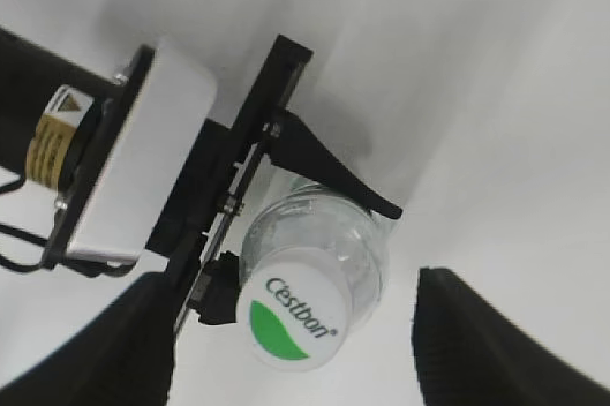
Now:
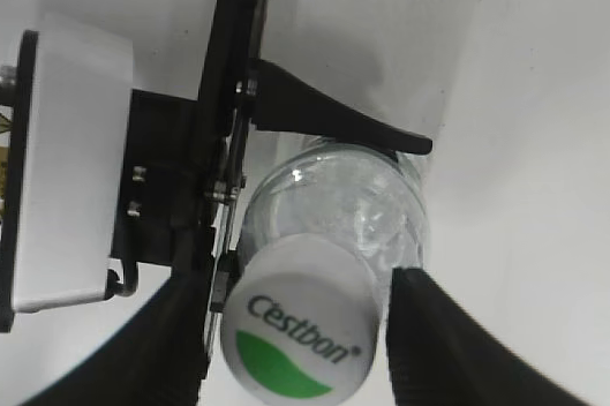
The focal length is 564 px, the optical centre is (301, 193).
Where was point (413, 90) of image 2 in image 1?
[394, 167]
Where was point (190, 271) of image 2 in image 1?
[184, 265]
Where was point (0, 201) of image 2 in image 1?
[45, 166]
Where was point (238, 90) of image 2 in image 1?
[264, 129]
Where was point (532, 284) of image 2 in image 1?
hidden
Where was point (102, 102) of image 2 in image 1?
[185, 115]
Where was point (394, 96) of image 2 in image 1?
[378, 168]
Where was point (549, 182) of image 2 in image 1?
[483, 270]
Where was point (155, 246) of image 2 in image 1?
[164, 237]
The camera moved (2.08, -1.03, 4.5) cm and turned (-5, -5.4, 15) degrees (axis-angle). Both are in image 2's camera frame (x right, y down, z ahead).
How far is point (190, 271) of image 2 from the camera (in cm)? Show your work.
Match in image 1: (184, 265)
Lens distortion: small
Without the rotation = (184, 265) rotated by (5, 5.4, -15) degrees = (254, 236)
Parallax in x = 254 - 190 = 64 px
Pixels from centre = 254 - 301 = -47 px
Depth = (focal length * move right - pixels from centre * move ahead) / parallax = (564 * 2.08 - (-47) * 4.5) / 64 = (1173.12 - (-211.5)) / 64 = 1384.62 / 64 = 21.6 cm
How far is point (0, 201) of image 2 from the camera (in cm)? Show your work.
Match in image 1: (45, 166)
Lens distortion: small
Without the rotation = (45, 166) rotated by (5, 5.4, -15) degrees = (101, 177)
Parallax in x = 101 - 0 = 101 px
Pixels from centre = 101 - 301 = -200 px
Depth = (focal length * move right - pixels from centre * move ahead) / parallax = (564 * 2.08 - (-200) * 4.5) / 101 = (1173.12 - (-900)) / 101 = 2073.12 / 101 = 20.5 cm
